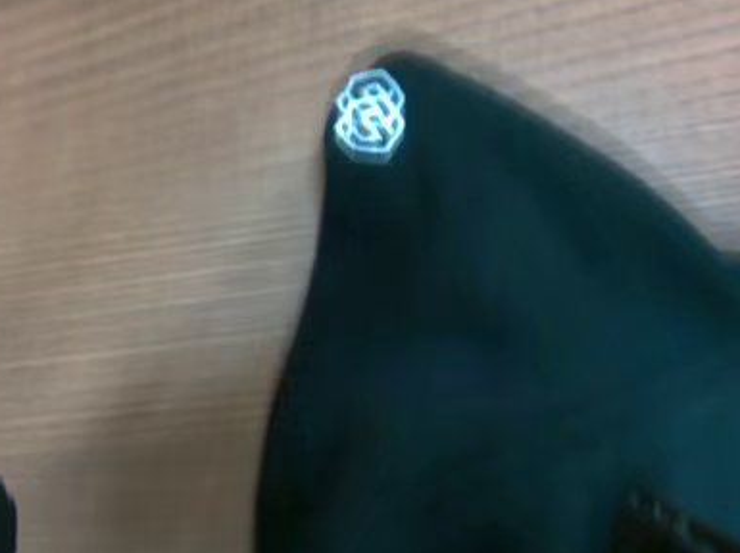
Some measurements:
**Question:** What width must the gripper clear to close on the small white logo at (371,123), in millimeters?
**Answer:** about 20 mm

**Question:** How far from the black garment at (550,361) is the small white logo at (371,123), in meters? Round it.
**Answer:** about 0.09 m

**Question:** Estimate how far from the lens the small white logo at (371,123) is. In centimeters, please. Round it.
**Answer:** about 20 cm

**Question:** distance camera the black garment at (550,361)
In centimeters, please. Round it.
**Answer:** about 18 cm

